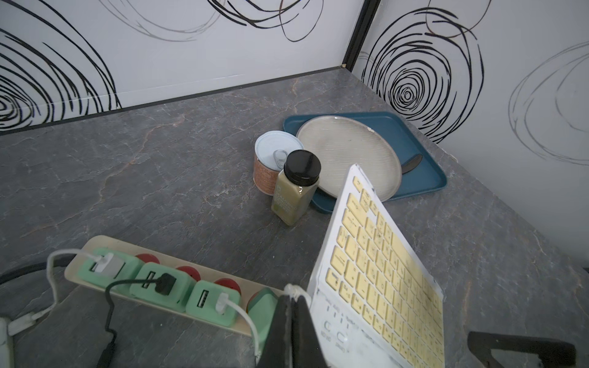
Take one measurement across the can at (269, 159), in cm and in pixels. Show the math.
Actual size ≈ 9.1 cm
Endpoints: (254, 183), (287, 132)
Size in the image = √((287 - 254)² + (183 - 132)²) = 61 px
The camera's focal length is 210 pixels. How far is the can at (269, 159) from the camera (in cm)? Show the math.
Distance from the camera = focal length × actual size / size in the image = 210 × 9.1 / 61 = 31.3 cm
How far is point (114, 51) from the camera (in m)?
0.341
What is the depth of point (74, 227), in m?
0.251
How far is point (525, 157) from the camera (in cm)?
43.2
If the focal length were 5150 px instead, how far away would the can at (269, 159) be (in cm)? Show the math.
Distance from the camera = focal length × actual size / size in the image = 5150 × 9.1 / 61 = 768.3 cm
